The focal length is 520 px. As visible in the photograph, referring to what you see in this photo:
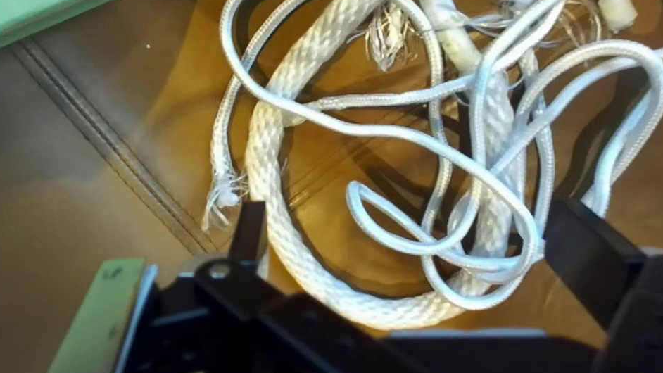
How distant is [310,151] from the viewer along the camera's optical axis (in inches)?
11.18

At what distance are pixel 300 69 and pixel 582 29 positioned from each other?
0.136 meters

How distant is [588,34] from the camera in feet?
0.802

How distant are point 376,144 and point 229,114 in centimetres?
8.2

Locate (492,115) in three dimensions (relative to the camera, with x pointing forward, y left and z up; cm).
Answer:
(25.6, -7.9, 3.5)

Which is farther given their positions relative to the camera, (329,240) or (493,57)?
(329,240)

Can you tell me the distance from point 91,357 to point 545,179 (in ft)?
0.768

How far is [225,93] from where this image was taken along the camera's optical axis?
28.0 centimetres

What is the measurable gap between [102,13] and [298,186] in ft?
0.464

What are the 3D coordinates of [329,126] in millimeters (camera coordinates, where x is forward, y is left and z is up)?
(261, 1, 31)

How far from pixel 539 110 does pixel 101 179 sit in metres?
0.226

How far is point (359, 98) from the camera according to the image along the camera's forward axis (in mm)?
267

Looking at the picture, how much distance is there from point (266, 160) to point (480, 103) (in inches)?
4.49

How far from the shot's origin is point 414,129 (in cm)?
27.2

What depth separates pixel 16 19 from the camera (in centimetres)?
18.2

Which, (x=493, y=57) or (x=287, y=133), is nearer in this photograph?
(x=493, y=57)

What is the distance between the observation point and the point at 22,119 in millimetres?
254

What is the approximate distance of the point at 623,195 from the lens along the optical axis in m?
0.264

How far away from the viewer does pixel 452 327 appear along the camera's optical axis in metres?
0.304

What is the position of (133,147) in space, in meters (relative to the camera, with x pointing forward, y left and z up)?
(0.280, 0.109, 0.022)
